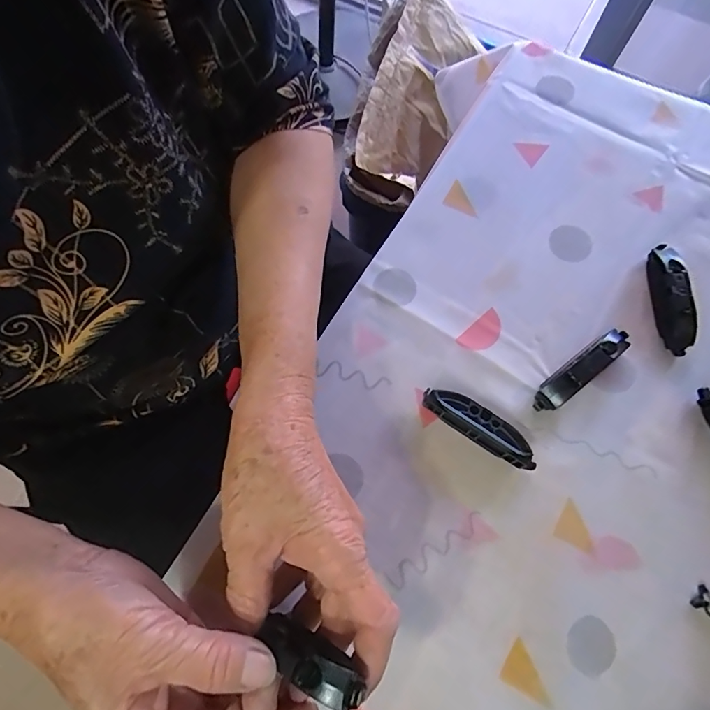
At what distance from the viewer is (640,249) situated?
0.342m

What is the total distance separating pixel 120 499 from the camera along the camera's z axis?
0.373m

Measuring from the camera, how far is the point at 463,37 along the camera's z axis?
0.702 meters

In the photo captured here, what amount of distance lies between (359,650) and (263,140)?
289mm

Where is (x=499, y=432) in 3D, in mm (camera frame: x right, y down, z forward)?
(94, 50, 292)

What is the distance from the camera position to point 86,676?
189mm

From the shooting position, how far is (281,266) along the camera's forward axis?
26.6 cm

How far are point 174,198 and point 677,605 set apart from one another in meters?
0.388

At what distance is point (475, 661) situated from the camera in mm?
266

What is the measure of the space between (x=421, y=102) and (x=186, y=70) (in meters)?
0.572

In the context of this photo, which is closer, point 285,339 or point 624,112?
point 285,339

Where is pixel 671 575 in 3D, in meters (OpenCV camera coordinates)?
(0.197, 0.138, 0.281)

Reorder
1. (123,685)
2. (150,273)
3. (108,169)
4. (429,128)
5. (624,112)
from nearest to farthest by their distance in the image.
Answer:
(123,685) < (108,169) < (150,273) < (624,112) < (429,128)

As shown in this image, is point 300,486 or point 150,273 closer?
point 300,486

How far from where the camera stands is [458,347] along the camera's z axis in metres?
0.320

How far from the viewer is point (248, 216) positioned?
0.292m

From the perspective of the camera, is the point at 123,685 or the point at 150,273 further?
the point at 150,273

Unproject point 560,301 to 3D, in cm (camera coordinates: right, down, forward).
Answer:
(15.2, -4.0, 33.3)

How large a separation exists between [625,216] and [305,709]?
1.283 ft

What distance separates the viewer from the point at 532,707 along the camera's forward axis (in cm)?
25.8

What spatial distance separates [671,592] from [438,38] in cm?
75.8

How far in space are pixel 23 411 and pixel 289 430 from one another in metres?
0.259

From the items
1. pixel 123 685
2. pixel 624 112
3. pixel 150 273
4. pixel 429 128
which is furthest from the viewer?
pixel 429 128
